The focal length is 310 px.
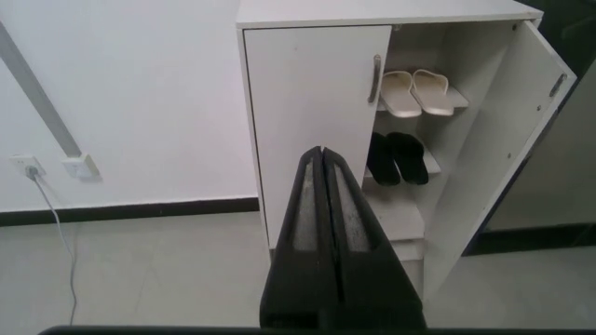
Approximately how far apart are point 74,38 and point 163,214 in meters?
0.602

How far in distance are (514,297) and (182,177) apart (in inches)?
42.88

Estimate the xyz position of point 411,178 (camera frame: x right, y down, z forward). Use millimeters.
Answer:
(286, 16, 770)

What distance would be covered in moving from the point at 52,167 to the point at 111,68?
415 mm

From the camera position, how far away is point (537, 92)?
0.505 metres

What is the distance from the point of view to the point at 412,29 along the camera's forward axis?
0.758m

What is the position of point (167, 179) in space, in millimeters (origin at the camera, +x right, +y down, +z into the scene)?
(-419, 24, 996)

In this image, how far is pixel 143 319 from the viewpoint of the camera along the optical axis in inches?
33.16

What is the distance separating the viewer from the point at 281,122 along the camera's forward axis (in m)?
0.571

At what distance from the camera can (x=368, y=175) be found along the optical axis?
39.73 inches

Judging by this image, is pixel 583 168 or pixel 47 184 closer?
pixel 583 168

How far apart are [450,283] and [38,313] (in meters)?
1.211

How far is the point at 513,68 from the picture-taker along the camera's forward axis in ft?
1.787

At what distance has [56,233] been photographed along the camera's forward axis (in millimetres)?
1059

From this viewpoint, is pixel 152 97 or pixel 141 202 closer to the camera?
pixel 152 97

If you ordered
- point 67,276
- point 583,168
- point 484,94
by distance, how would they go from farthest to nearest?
point 67,276 > point 583,168 > point 484,94

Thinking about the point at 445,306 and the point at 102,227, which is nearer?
the point at 445,306

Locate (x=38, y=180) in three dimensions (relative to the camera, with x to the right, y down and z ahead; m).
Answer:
(-0.806, 0.029, 0.960)

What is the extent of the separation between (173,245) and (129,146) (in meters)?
0.351

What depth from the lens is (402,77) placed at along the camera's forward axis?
0.686 metres

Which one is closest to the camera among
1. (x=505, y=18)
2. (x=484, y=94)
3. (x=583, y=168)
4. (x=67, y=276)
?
(x=505, y=18)

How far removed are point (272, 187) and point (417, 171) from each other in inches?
14.79

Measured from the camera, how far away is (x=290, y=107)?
553mm
